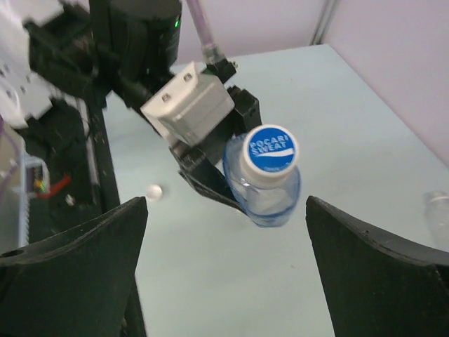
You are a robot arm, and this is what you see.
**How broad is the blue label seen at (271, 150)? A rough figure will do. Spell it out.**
one inch

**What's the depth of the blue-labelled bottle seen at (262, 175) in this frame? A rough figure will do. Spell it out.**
five inches

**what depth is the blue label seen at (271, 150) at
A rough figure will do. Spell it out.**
five inches

